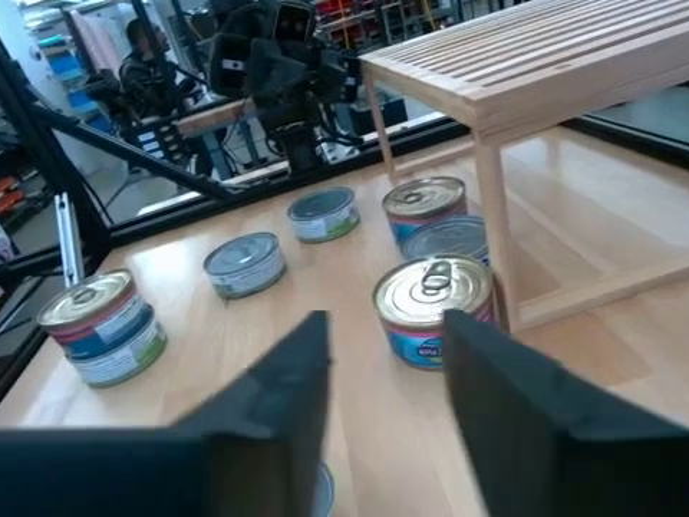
If the gold-lidded can at (427, 200) were shoved sideways into the silver-lidded tuna can at (244, 266), which side of the gold-lidded can at (427, 200) would take the hit, left or right, as the camera sees it?
left
Assuming the lens faces north, is the silver-lidded tuna can at (244, 266) east or west of the gold-lidded can at (427, 200)?
west
